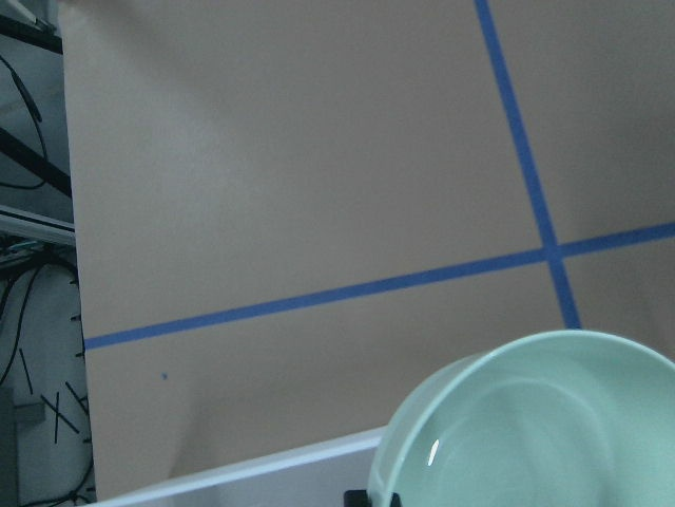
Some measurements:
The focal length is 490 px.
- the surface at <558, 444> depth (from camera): 214 millimeters
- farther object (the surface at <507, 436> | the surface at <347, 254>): The surface at <347, 254>
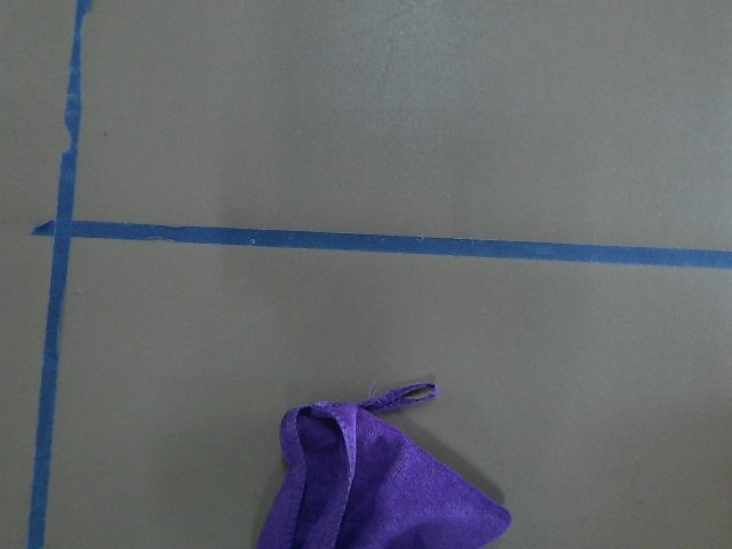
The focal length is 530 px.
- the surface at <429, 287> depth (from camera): 303 millimeters
